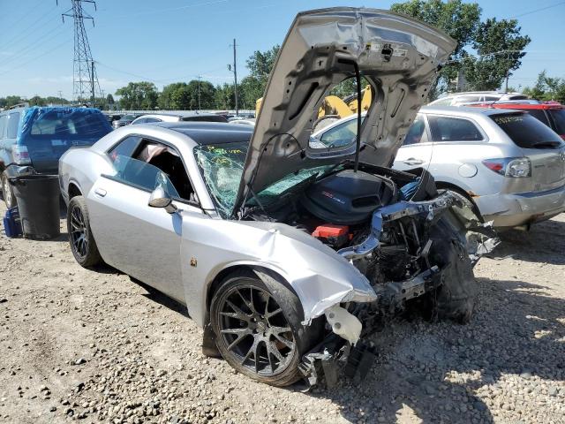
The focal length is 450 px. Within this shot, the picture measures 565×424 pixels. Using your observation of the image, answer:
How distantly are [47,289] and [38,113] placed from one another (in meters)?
4.60

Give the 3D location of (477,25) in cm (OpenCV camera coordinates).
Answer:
(2067, -1983, 4762)

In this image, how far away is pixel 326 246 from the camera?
8.73 ft

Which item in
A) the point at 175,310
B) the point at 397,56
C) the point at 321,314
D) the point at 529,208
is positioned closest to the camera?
the point at 321,314

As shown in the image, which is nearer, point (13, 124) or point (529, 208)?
point (529, 208)

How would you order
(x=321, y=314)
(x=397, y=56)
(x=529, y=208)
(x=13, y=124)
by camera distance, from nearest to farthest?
(x=321, y=314) < (x=397, y=56) < (x=529, y=208) < (x=13, y=124)

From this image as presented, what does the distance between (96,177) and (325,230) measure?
258cm

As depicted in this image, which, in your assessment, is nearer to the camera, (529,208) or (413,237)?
(413,237)

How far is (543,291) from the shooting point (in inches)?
177

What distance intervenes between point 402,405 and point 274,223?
4.47 feet

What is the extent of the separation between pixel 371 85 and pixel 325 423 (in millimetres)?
2672

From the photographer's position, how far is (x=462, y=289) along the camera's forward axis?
3.64 metres

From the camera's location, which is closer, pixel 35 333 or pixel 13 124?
pixel 35 333

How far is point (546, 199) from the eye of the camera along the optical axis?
17.4 ft

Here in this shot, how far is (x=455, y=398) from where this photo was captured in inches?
109

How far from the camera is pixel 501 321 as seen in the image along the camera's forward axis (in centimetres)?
379

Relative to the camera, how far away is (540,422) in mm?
2600

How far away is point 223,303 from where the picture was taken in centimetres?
297

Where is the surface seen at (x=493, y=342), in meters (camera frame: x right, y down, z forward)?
(1.63, 1.01, 3.47)

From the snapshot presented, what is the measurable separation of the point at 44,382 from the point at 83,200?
2219 mm

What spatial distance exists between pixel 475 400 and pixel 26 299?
3.90 m

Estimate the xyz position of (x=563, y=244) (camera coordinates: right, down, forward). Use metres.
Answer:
(3.83, 0.44, 6.11)

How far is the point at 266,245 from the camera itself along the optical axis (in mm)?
2719
